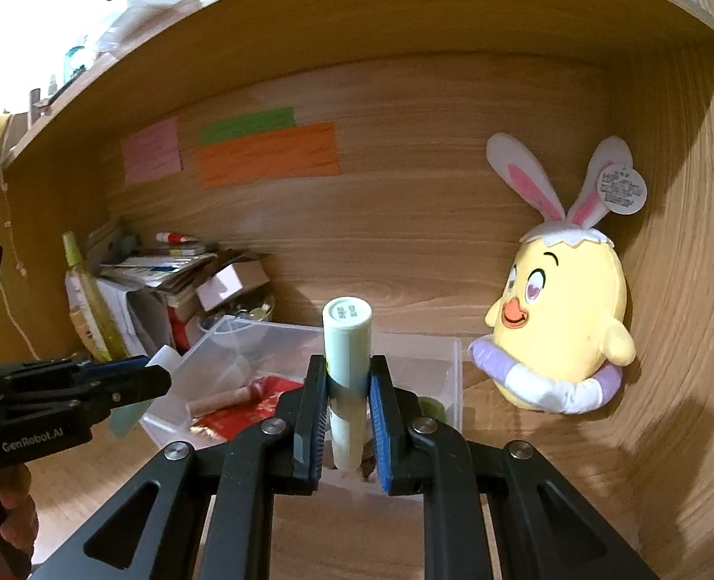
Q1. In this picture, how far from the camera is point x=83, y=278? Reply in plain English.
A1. From where the picture was taken, point x=83, y=278 is about 30.2 cm away.

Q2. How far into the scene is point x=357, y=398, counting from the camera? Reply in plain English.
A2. Seen from the camera, point x=357, y=398 lies at a depth of 11.0 cm.

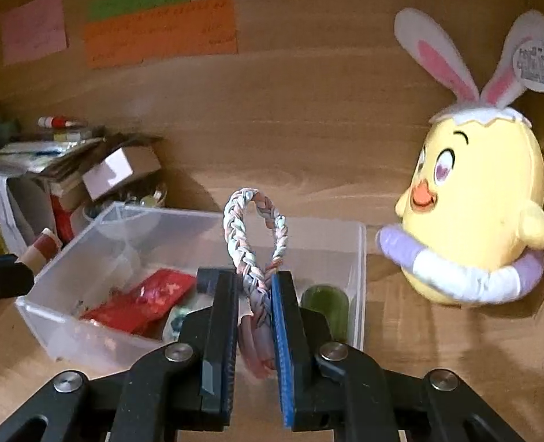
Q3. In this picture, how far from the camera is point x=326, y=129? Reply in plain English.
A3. From where the picture was taken, point x=326, y=129 is about 38.2 cm away.

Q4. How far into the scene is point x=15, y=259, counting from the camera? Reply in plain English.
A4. Seen from the camera, point x=15, y=259 lies at a depth of 17.3 cm.

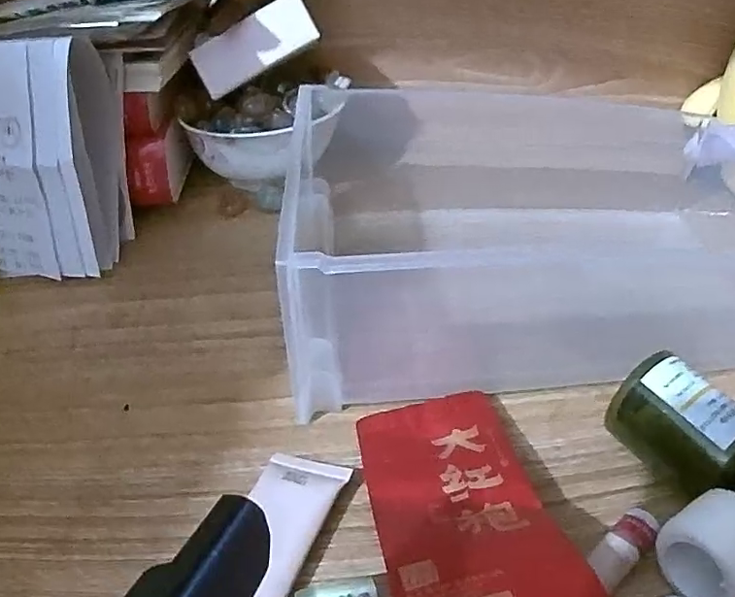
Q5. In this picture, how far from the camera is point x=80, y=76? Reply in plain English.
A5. From where the picture was taken, point x=80, y=76 is about 24.9 cm away.

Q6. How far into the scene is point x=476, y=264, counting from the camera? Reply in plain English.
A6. Seen from the camera, point x=476, y=264 lies at a depth of 19.3 cm.

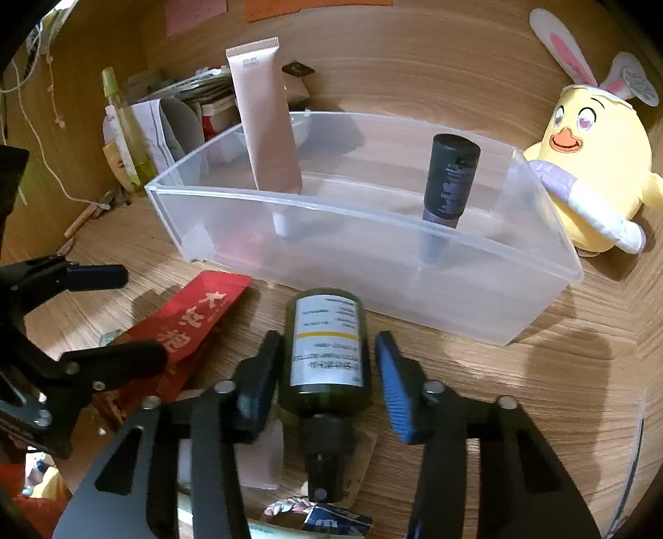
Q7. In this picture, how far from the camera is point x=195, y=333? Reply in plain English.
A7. From where the picture was taken, point x=195, y=333 is about 13.0 cm away.

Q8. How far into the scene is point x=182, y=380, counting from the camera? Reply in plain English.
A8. Seen from the camera, point x=182, y=380 lies at a depth of 11.2 cm.

